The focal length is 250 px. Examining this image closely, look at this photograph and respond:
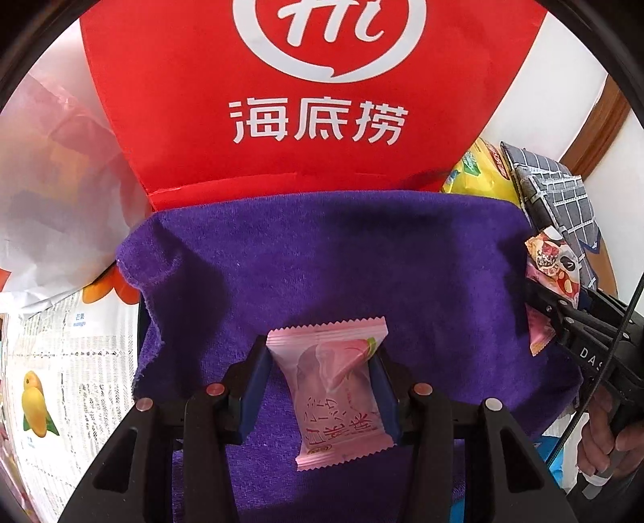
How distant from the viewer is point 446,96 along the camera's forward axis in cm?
9.5

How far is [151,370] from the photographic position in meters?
0.09

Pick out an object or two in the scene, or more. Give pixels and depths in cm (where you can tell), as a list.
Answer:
- panda packet (554, 264)
- pink peach snack packet (338, 392): 10.6 cm
- purple towel (322, 258): 16.9 cm
- red paper bag (306, 101): 9.9 cm
- white plastic bag (52, 193)

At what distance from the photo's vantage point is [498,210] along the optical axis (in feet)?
0.61

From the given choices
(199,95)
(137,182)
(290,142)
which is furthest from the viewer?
(137,182)

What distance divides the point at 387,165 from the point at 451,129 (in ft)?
0.17

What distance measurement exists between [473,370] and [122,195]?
28.7 cm

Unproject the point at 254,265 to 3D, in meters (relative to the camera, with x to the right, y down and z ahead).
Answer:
(-0.043, -0.009, 0.161)

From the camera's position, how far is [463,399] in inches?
5.38

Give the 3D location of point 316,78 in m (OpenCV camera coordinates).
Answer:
(-0.001, -0.094, 0.088)

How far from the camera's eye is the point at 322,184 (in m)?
0.15

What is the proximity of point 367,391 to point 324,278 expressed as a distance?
81 mm

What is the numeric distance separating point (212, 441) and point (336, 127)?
146mm

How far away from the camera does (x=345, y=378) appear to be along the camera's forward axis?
0.10 m

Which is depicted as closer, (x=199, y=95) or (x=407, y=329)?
(x=199, y=95)

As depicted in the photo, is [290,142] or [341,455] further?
[290,142]

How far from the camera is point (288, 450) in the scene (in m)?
0.12

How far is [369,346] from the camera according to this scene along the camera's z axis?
100 millimetres
